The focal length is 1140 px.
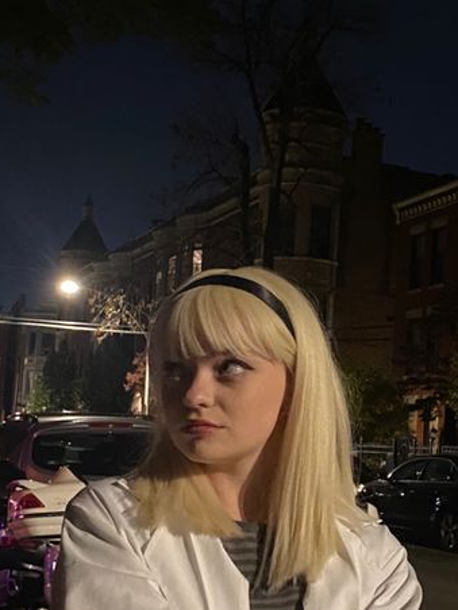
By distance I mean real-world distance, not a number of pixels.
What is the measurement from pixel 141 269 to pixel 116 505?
177ft

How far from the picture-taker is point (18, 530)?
923 cm

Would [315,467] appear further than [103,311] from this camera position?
No

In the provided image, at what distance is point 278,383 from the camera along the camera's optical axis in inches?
80.3

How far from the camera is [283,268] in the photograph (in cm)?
3882

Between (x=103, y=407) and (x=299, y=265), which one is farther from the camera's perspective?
(x=103, y=407)

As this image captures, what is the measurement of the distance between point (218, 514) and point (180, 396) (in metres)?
0.22

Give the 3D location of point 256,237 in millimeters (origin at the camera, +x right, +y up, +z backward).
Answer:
(900, 2206, -37615)

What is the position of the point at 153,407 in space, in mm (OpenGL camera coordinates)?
(-143, -196, -2181)

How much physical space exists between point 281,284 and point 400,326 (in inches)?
1394

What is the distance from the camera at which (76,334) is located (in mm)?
62099

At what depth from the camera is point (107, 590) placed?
172 centimetres

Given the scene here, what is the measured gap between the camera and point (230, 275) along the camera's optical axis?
6.81 feet

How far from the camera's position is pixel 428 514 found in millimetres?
18100

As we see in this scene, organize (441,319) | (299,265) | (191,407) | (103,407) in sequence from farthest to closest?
(103,407)
(299,265)
(441,319)
(191,407)

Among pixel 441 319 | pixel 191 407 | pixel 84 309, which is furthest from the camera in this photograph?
pixel 84 309

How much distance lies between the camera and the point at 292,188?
3773cm

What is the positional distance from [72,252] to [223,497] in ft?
226

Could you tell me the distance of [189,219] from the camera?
49.6 metres

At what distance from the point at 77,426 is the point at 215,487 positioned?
8.30m

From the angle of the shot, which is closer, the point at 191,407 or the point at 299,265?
the point at 191,407

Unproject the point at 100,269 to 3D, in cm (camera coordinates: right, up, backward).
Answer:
(-703, 190, -6366)

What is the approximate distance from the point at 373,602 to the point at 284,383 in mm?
420
